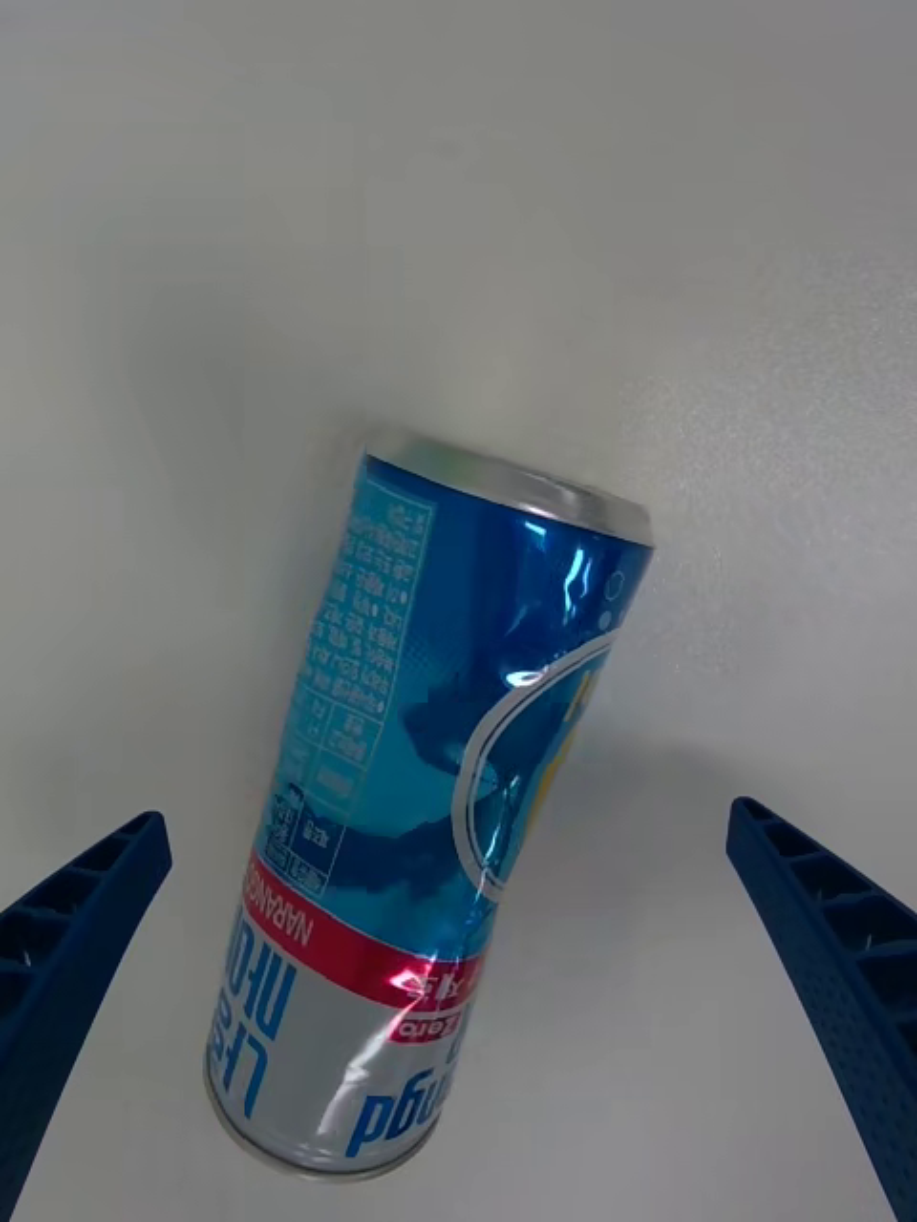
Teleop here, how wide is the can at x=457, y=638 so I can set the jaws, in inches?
I'd put it at 1.7 inches.
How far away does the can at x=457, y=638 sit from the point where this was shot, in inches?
The camera is 4.4 inches from the can at x=457, y=638.
